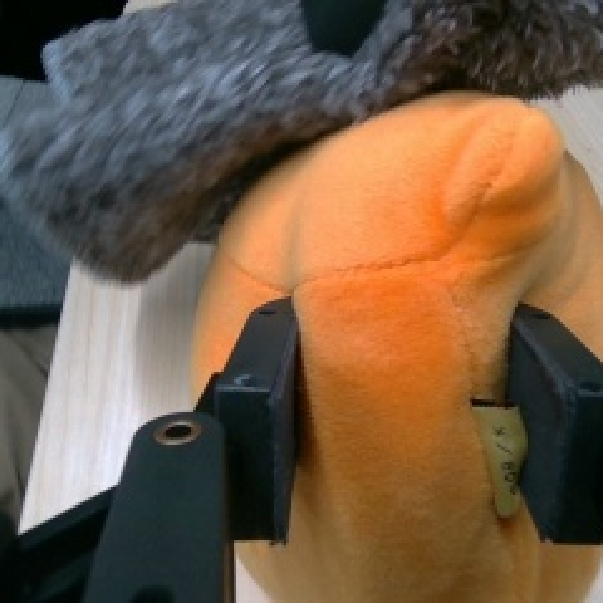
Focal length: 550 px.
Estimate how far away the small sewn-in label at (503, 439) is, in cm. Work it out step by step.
Actual size ~ 1.8 cm
Opposite edges: (494, 399), (519, 509)
Size in pixels = sqrt((519 - 494)**2 + (509 - 399)**2) = 113 px
Depth = focal length * actual size / size in pixels = 550 * 1.8 / 113 = 8.8 cm
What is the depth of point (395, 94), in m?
0.107
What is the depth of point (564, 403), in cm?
7.1
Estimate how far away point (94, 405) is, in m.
0.200
